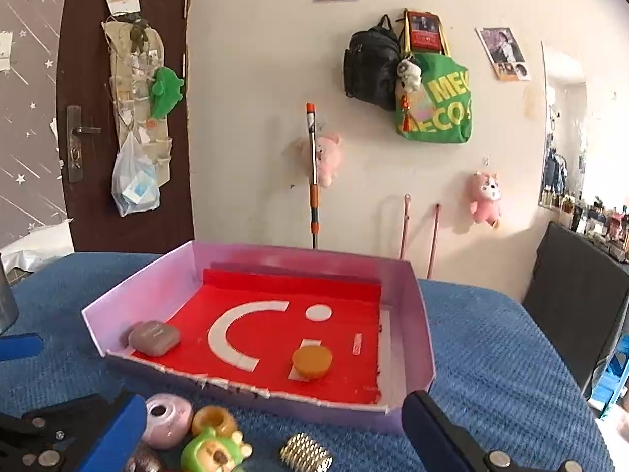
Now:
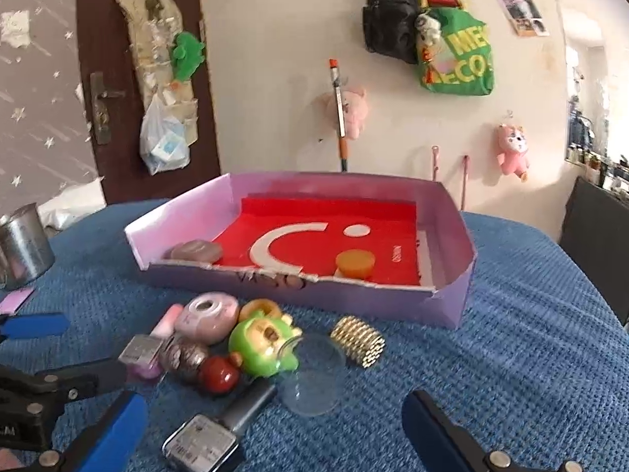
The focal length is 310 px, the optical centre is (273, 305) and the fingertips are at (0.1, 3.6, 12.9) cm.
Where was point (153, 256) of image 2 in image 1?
[111, 338]
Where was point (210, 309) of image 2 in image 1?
[164, 415]
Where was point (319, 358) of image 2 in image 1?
out of view
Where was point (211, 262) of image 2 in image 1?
[167, 354]
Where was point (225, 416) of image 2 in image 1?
out of view
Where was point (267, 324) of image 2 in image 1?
[216, 447]
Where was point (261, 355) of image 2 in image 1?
out of view
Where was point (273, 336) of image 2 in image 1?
[222, 460]
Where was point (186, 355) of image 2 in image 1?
[141, 465]
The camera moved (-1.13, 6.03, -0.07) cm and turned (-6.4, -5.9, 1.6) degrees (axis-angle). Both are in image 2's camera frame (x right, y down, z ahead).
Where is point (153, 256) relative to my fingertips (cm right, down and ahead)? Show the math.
In image 1: (111, 338)
Lens distortion: too large to triangulate
Depth: about 32.9 cm
Right of the camera: about -13.5 cm
Down from the camera: about -5.6 cm
From the fingertips = (right, down, depth) - fingertips = (-13.5, -5.6, 32.9) - (0.1, 3.6, 12.9) = (-13.6, -9.2, 20.0) cm
Would the fingertips close on that exact spot? no
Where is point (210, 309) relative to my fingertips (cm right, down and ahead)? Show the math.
In image 1: (164, 415)
Lens distortion: too large to triangulate
Depth: about 23.8 cm
Right of the camera = (x - centre x) * depth / focal length = (210 - 273) * 23.8 / 310 = -4.8 cm
Down from the camera = (y - centre y) * depth / focal length = (309 - 305) * 23.8 / 310 = 0.3 cm
From the fingertips = (right, down, depth) - fingertips = (-4.8, 0.3, 23.8) - (0.1, 3.6, 12.9) = (-4.9, -3.3, 10.9) cm
Would the fingertips close on that exact spot? no
